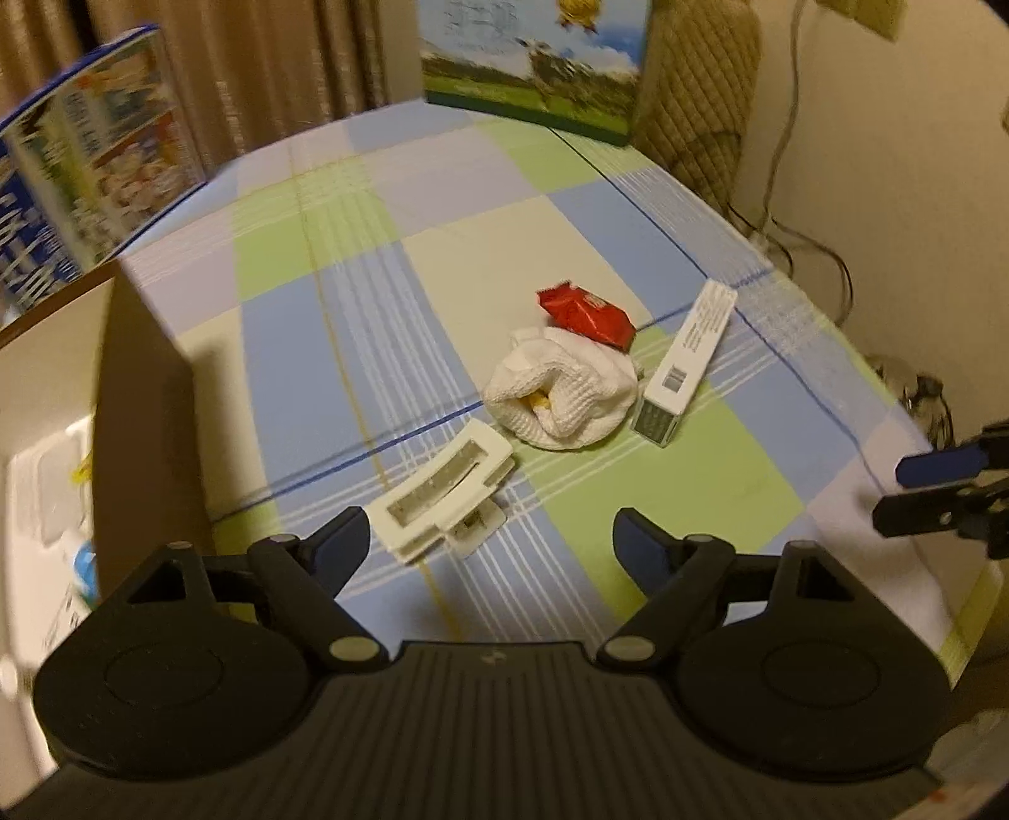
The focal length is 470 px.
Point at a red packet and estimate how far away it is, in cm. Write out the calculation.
Position in the image: (586, 311)
Edges: (539, 291), (633, 341)
Span in the image = √((633 - 539)² + (341 - 291)²) = 106 px
Actual span ≈ 7.2 cm
Depth = focal length · actual span / span in the image = 470 · 7.2 / 106 = 31.9 cm
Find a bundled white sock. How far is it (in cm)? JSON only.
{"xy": [560, 393], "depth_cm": 24.7}
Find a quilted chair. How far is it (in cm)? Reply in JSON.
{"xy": [700, 94], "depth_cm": 62.8}
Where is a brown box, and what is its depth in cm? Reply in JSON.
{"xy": [135, 404], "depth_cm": 19.4}
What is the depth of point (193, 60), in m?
0.833
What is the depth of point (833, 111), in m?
0.525
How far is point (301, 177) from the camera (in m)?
0.433
